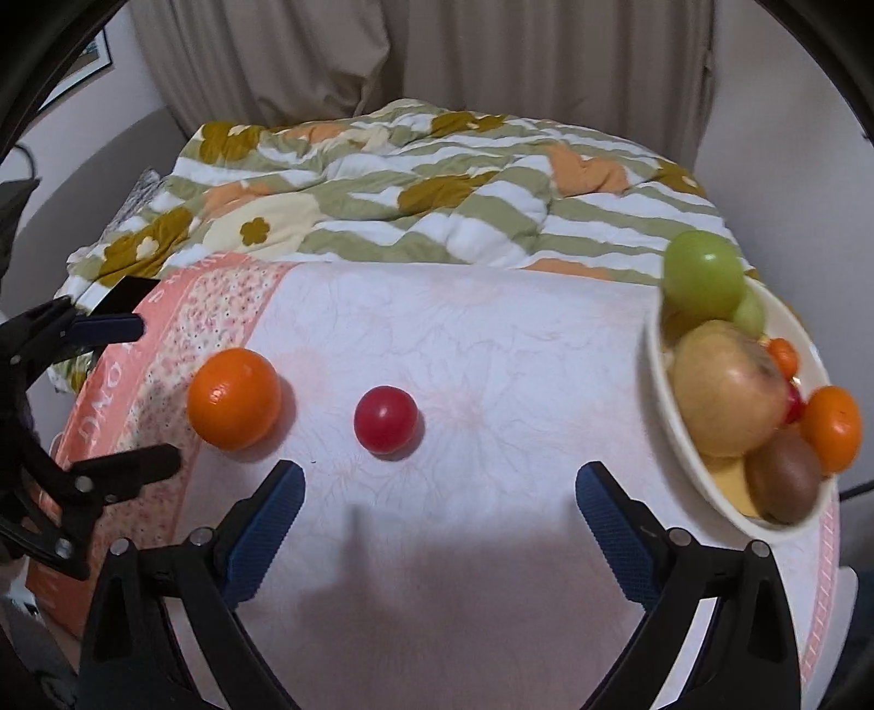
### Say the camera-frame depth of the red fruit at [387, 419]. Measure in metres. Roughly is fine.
0.15

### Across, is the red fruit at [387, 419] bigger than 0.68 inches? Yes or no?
Yes

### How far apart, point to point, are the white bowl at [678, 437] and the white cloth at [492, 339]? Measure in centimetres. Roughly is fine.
12

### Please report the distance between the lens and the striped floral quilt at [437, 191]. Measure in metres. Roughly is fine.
0.56

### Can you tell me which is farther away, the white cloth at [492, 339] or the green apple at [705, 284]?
white cloth

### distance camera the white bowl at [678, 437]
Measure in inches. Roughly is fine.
5

